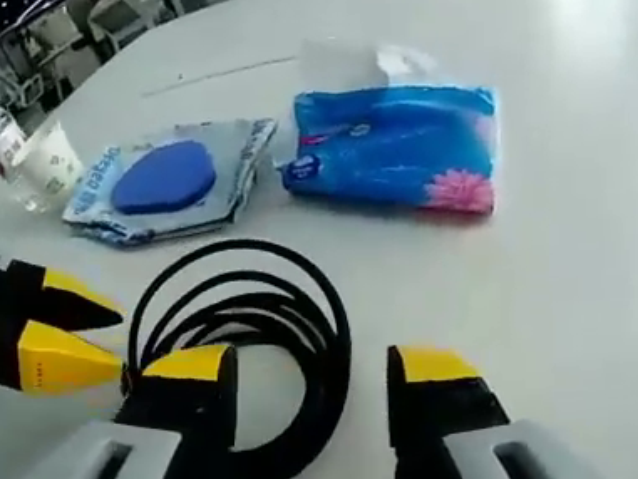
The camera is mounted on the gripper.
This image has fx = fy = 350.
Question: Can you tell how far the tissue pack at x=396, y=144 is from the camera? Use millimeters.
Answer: about 200 millimeters

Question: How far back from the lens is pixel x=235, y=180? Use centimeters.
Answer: about 25.5 centimeters

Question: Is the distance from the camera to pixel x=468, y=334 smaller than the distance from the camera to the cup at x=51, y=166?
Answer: yep

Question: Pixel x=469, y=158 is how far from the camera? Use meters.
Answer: about 0.186 meters

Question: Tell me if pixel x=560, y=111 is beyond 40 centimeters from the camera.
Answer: nope

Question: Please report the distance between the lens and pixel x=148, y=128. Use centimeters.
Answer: about 39.6 centimeters

